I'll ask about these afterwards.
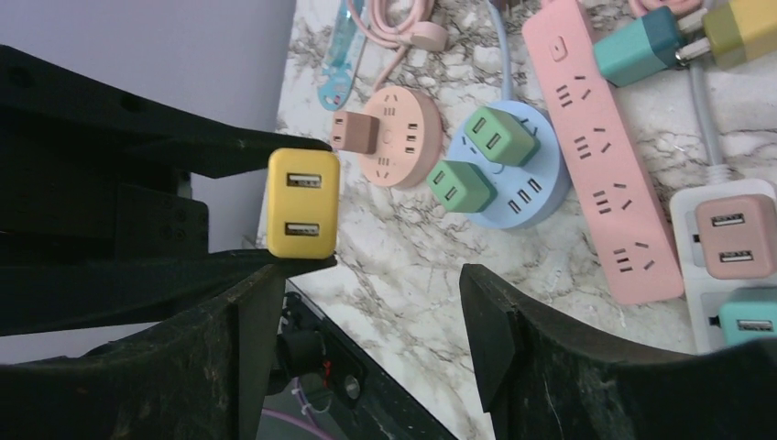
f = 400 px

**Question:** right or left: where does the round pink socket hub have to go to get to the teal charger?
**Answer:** right

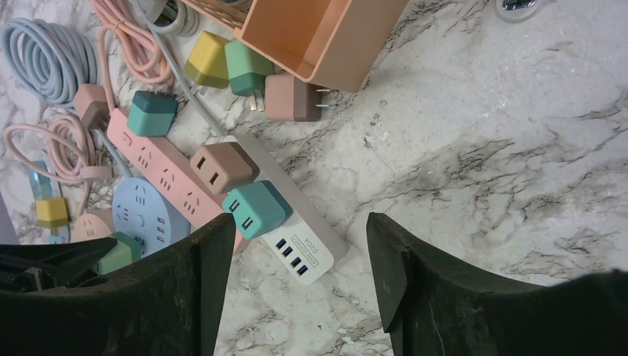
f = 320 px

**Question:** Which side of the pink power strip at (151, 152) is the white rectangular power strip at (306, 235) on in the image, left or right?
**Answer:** right

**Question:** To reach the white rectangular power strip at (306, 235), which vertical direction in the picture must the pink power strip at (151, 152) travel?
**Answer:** down

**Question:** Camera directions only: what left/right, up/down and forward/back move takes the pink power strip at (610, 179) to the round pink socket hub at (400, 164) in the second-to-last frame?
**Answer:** left: 0.141 m, up: 0.031 m and forward: 0.144 m

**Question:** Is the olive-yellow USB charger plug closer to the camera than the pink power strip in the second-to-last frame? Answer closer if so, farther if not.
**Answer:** closer

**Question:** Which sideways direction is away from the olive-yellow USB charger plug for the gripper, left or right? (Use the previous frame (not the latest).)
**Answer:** right

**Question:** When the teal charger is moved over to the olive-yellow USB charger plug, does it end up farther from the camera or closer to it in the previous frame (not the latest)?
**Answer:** closer

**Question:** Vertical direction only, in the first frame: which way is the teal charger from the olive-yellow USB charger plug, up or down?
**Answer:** up

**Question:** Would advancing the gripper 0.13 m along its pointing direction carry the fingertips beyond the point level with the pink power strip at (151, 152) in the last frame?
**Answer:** no

